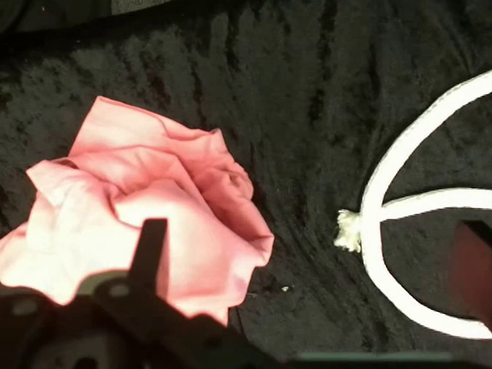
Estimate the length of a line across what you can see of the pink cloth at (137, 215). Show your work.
True size ≈ 16.2 cm
Edges: (36, 187), (270, 254)
Size in the image = √((270 - 36)² + (254 - 187)²) = 243 px
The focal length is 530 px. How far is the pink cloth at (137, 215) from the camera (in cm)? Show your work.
Depth = focal length · true size / size in the image = 530 · 16.2 / 243 = 35.3 cm
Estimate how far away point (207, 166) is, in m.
0.376
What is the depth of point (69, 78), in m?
0.378
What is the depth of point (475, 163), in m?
0.377
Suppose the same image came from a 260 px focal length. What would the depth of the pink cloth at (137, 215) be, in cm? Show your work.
Depth = focal length · true size / size in the image = 260 · 16.2 / 243 = 17.3 cm
